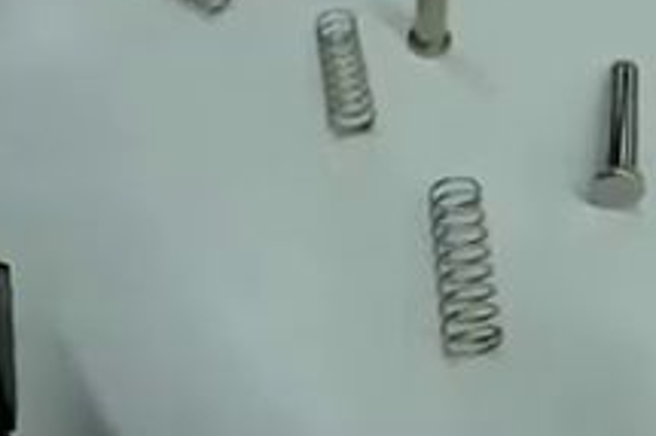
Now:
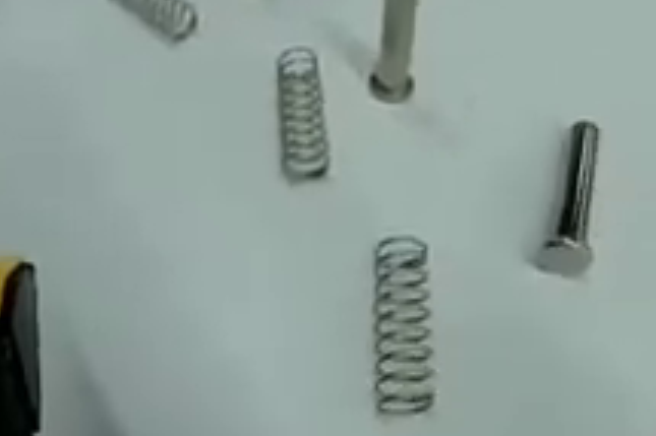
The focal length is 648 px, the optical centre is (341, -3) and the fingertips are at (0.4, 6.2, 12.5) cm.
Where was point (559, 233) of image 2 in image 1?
[610, 164]
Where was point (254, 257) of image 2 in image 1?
[306, 212]
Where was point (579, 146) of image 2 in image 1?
[620, 84]
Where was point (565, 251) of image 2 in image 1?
[618, 181]
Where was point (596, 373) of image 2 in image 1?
[652, 312]
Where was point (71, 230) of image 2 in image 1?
[115, 208]
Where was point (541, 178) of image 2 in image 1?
[585, 117]
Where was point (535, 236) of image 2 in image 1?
[585, 171]
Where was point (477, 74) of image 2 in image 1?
[512, 26]
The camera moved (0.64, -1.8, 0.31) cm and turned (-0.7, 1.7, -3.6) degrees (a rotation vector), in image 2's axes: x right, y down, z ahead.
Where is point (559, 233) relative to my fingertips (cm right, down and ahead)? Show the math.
In image 1: (610, 164)
Lens distortion: large, but it mostly cancels out here
Without the rotation = (610, 164) rotated by (0.7, -1.7, 3.6) degrees = (576, 169)
Parallax in y = 169 − 233 = -64 px
Pixels from centre = 169 − (-3) = 172 px
Depth = (focal length × move down − pixels from centre × move ahead) ÷ parallax = (648 × (-1.8) − 172 × 0.31) ÷ (-64) = (-1166.4 − 53.32) ÷ (-64) = -1219.72 ÷ (-64) = 19.1 cm
Right of the camera ≈ 7.0 cm
Down from the camera ≈ 7.6 cm
Offset = (right, down, depth) − fingertips = (7.0, 7.6, 19.1) − (0.4, 6.2, 12.5) = (6.6, 1.4, 6.6) cm
Between the fingers? no
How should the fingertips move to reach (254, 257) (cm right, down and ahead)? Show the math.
In image 1: (306, 212)
Lens distortion: too large to triangulate
Depth ≈ 18.7 cm
Right of the camera ≈ -2.7 cm
Down from the camera ≈ 8.0 cm
Offset = (right, down, depth) − fingertips = (-2.7, 8.0, 18.7) − (0.4, 6.2, 12.5) = (-3.1, 1.8, 6.2) cm
Between the fingers? no
